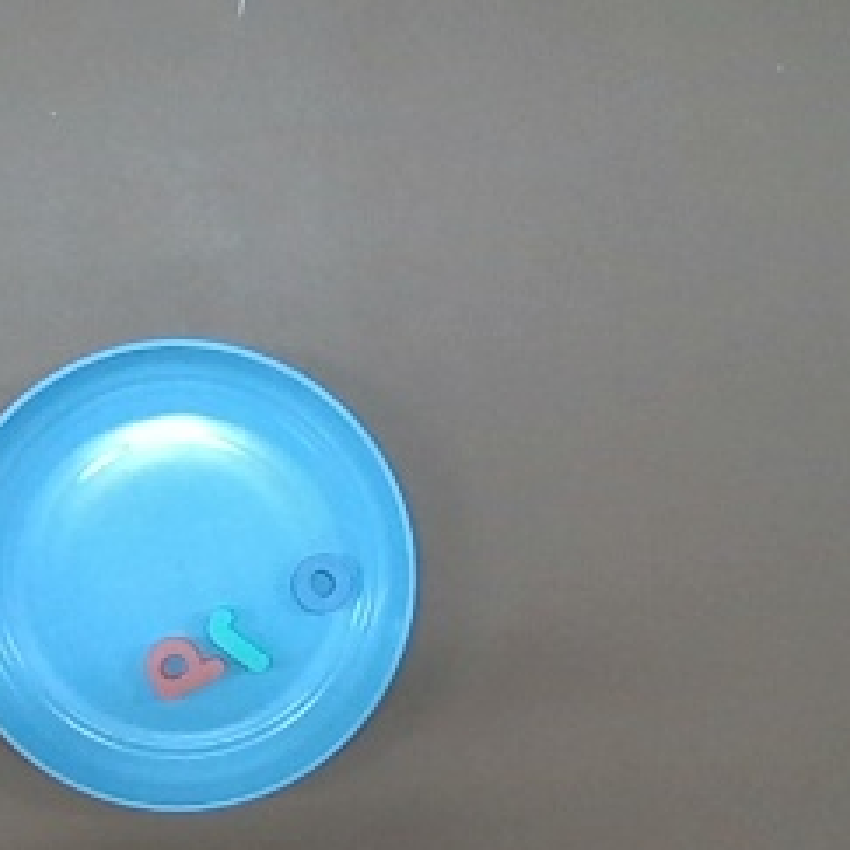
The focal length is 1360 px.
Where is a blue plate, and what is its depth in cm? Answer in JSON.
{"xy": [180, 543], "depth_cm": 58.4}
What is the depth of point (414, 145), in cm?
57.6
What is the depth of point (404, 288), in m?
0.58
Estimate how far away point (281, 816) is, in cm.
60.6
